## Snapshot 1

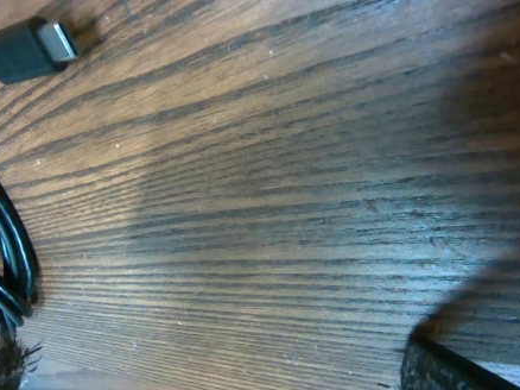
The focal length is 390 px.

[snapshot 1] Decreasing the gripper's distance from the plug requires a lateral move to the left.
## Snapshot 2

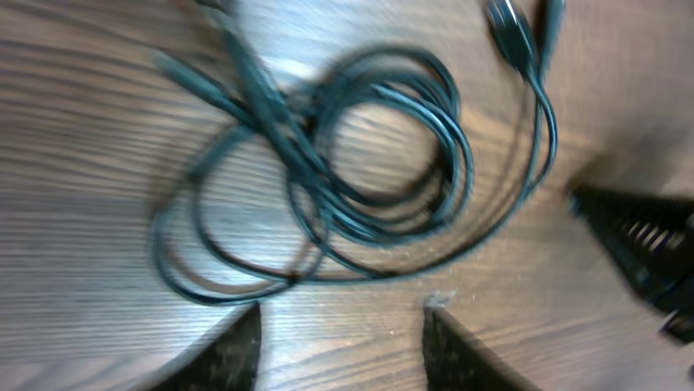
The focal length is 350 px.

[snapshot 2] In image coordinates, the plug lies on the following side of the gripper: right.
